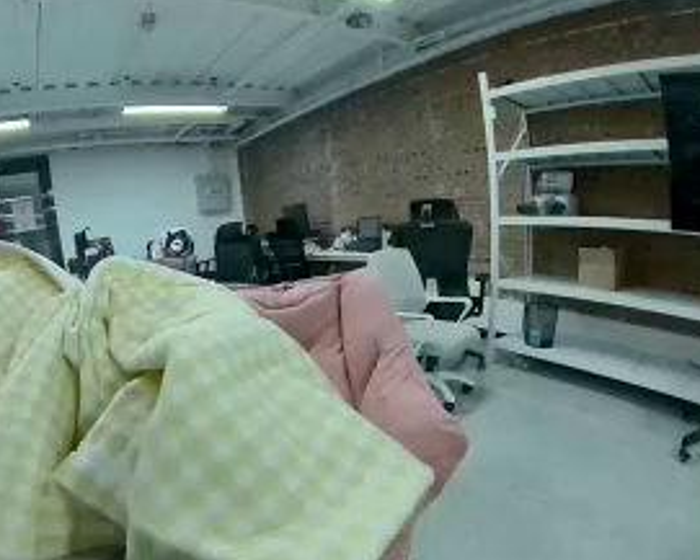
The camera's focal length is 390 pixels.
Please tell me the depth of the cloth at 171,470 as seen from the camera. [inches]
2.8 inches.
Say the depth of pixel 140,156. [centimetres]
475.3 centimetres.
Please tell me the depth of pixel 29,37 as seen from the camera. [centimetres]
224.1 centimetres.
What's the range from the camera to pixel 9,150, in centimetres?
364.3 centimetres.
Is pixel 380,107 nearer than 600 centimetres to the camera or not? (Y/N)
Y.
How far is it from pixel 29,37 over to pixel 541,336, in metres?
4.417 metres.
